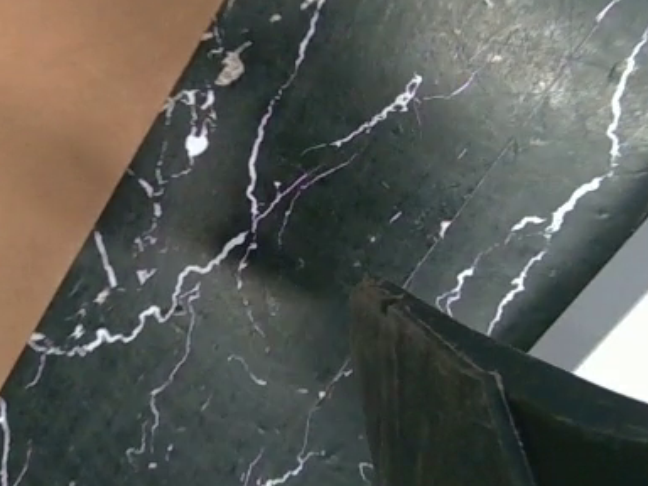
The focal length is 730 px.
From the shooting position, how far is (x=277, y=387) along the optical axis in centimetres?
21.6

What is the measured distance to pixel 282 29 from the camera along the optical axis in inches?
7.36

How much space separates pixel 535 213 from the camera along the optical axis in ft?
0.650

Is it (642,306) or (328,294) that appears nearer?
(642,306)

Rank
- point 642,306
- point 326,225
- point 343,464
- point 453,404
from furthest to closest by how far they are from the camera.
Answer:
point 343,464 → point 326,225 → point 642,306 → point 453,404

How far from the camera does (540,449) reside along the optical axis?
0.081m

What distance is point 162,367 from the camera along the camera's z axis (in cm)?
21.6

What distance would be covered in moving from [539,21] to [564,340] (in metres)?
0.078

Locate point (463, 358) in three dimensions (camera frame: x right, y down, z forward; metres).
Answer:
(0.018, 0.015, 0.102)

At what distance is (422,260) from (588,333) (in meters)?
0.042

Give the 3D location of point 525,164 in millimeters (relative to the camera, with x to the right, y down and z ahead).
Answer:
(49, -20, 195)

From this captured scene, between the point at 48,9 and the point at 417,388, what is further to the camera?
the point at 48,9

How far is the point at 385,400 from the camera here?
0.429ft

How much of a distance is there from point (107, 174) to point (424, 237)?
8.8 cm

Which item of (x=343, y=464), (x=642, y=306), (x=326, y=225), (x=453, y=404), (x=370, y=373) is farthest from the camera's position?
(x=343, y=464)

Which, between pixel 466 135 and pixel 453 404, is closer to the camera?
pixel 453 404

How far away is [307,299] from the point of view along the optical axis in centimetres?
20.8

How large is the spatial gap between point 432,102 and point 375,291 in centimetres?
7.0

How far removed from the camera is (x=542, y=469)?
0.080 metres

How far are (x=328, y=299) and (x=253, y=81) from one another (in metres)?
0.063

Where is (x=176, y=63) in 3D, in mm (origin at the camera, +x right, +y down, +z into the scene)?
(-39, -48, 189)

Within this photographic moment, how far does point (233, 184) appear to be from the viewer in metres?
0.199

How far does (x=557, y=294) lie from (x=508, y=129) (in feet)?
0.148
